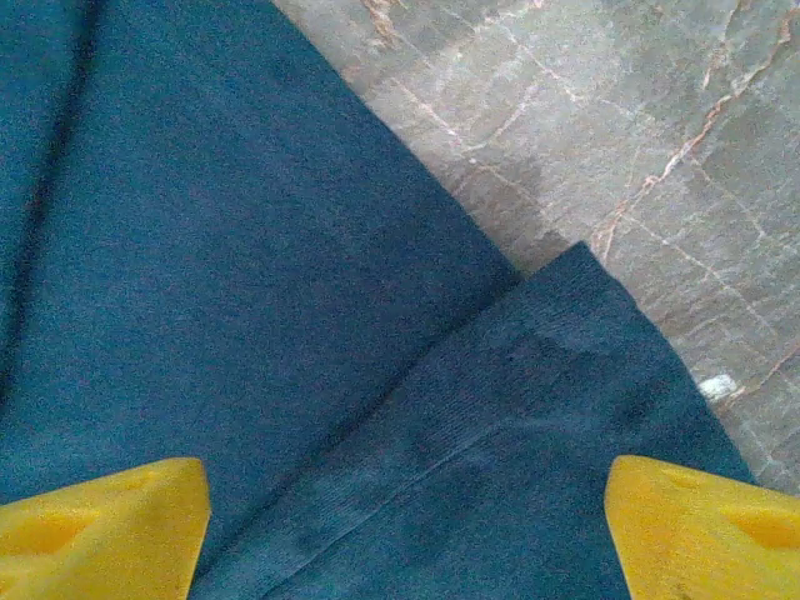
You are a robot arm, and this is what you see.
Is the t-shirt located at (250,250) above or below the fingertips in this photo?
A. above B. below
A

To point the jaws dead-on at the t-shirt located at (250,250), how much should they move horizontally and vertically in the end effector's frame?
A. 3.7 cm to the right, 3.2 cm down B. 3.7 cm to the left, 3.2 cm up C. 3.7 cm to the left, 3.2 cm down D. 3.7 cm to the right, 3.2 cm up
B

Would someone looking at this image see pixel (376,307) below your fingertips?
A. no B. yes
A

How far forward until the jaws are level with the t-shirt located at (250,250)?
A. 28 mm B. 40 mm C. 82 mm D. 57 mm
B

